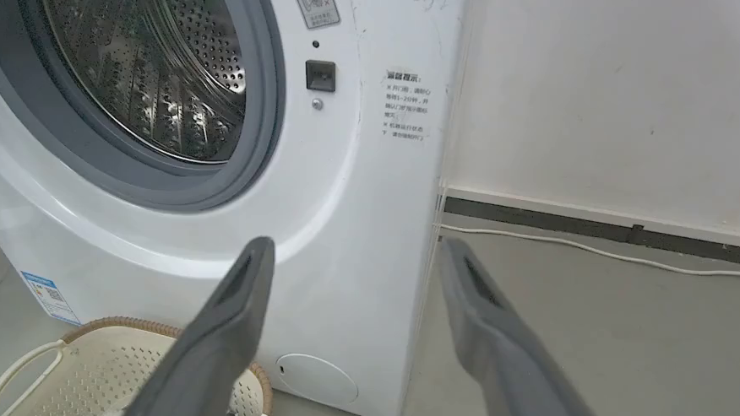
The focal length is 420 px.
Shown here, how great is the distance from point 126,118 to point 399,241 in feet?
1.310

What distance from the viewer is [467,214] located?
96.8 centimetres

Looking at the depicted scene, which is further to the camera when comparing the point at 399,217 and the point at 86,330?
the point at 86,330

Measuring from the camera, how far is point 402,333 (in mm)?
427

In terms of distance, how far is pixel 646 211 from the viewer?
84.6 cm

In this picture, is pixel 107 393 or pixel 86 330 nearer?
pixel 86 330

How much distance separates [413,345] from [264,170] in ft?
0.810

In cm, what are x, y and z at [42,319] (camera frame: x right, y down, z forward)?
(-59.4, 20.2, 69.7)

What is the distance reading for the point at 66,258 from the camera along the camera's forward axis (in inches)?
20.97

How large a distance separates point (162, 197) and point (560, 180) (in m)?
0.742

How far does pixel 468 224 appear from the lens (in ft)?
3.102

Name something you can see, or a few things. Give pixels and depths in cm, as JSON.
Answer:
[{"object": "basket", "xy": [51, 398], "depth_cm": 47.8}]

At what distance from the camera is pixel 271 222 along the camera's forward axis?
0.413 m

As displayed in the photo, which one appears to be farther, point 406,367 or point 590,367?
point 590,367

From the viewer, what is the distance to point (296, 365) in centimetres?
52.3

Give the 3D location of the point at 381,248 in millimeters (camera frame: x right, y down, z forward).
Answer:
(9, 36, 367)

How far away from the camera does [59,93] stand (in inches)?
17.97

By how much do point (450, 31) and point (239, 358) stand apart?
235mm
